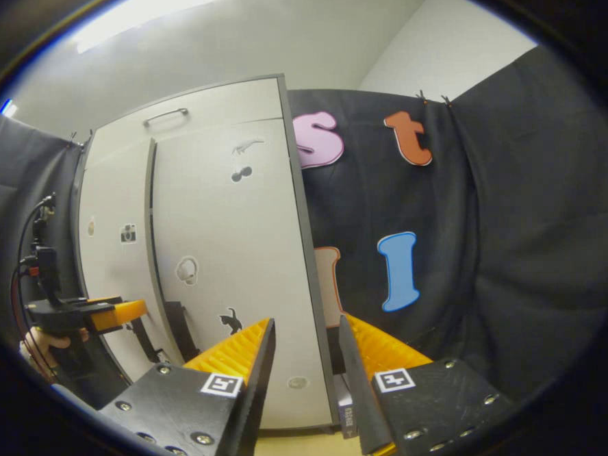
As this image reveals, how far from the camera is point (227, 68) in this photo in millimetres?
1333

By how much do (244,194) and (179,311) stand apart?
0.829ft

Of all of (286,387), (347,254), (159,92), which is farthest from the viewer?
(159,92)

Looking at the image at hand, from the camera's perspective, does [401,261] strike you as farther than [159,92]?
No

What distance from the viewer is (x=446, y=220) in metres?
0.679

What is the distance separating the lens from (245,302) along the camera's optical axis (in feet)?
1.079

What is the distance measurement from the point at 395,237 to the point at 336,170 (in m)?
0.308

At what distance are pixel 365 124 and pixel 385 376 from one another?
84.6 centimetres

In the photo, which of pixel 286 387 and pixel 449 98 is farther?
pixel 449 98

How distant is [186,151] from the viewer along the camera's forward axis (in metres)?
0.350

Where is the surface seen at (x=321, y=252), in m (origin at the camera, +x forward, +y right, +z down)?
(0.655, 0.052, 0.085)

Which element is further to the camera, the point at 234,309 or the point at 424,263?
the point at 424,263

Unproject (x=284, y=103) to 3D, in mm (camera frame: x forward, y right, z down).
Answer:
(387, -40, -289)

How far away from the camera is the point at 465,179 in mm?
705

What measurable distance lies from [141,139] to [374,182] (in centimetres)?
67.5

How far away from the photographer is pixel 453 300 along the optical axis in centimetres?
67.3

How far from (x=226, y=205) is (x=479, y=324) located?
3.513 feet

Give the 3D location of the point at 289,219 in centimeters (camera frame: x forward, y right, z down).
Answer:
(34.9, -2.2, -1.5)

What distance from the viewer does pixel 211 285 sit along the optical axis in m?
0.327

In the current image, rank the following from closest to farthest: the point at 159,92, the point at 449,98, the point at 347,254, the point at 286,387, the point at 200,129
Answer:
the point at 286,387 → the point at 200,129 → the point at 347,254 → the point at 449,98 → the point at 159,92

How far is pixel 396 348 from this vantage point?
0.095m

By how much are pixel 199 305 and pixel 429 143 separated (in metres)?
0.959

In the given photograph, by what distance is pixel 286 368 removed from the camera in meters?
0.322
